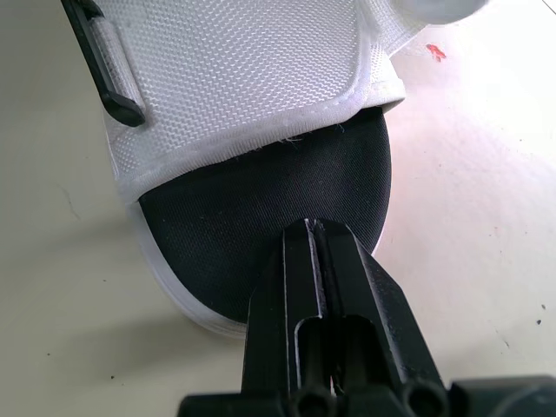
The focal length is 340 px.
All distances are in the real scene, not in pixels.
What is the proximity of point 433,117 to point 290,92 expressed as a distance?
3.74 inches

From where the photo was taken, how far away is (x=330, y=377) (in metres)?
0.061

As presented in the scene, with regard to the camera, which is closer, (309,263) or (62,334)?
(309,263)

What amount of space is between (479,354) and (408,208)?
2.26 inches

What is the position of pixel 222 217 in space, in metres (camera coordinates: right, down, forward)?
(-0.016, 0.002, 0.098)

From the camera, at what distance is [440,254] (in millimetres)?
129

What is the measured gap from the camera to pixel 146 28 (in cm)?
8.7

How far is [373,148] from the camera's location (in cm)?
11.4

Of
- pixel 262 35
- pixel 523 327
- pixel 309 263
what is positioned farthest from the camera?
pixel 523 327

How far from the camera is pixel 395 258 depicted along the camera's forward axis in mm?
124

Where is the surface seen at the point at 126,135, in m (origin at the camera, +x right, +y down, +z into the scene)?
(-0.040, -0.020, 0.087)

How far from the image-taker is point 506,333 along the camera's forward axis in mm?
124

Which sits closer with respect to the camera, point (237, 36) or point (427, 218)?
point (237, 36)

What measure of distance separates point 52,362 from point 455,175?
0.525 feet

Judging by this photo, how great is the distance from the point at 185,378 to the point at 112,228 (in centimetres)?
5.2

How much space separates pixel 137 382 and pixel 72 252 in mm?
44

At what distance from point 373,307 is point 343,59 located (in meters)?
0.069

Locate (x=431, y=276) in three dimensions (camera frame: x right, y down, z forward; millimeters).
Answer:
(56, 24, 125)

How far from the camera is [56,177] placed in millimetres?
110

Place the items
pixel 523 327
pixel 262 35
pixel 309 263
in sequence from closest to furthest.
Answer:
pixel 309 263 < pixel 262 35 < pixel 523 327

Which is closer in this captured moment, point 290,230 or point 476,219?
point 290,230

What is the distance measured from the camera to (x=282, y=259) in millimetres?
75

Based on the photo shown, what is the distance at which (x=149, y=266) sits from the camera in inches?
3.78
